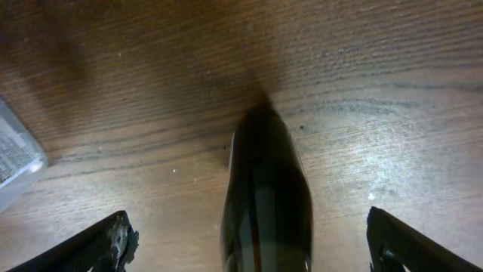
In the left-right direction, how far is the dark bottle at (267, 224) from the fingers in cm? right: 1
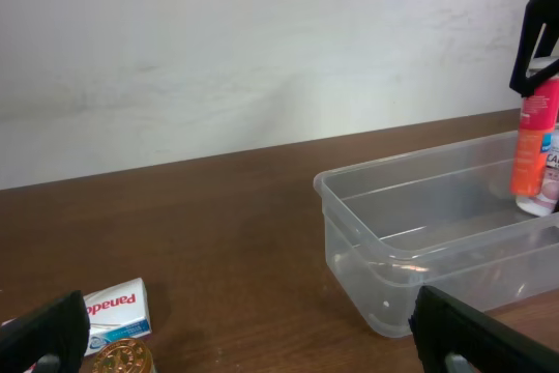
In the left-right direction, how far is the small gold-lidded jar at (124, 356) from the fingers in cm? left: 8
